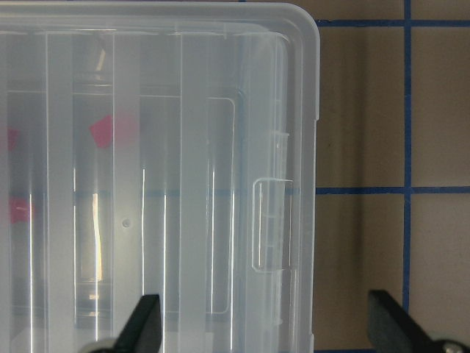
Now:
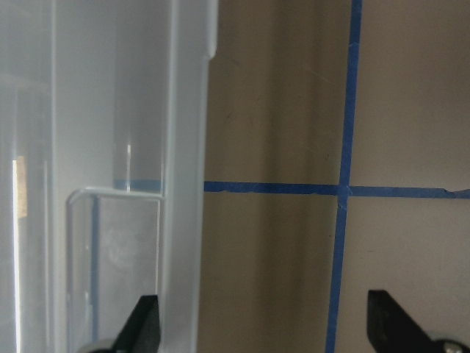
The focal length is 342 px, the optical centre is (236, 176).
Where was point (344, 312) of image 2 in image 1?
[414, 275]
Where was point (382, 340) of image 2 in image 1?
on the gripper
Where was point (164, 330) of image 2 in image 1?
[292, 290]
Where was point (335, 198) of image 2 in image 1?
[403, 195]
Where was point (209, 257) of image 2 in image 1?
[320, 239]
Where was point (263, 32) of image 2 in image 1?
[349, 91]
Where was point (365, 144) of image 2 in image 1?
[419, 159]
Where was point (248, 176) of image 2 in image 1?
[343, 183]
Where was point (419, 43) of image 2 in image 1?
[450, 92]
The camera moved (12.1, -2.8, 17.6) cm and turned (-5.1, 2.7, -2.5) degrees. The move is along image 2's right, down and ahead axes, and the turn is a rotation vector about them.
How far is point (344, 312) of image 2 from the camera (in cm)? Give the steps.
In image 1: (414, 275)
Lens distortion: small
With the camera's turn undone = (414, 275) rotated by (5.1, -2.7, 2.5) degrees = (387, 248)
Disparity in y = 248 - 312 = -64 px
Pixels from centre = 248 - 176 = 72 px
Depth = (focal length × move down - pixels from centre × move ahead) / disparity = (342 × (-2.8) - 72 × 17.6) / (-64) = (-957.6 - 1267.2) / (-64) = -2224.8 / (-64) = 34.8 cm
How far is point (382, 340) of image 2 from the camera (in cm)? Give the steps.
In image 1: it moves with the camera, so can't triangulate
Depth by eye ≈ 13.0 cm
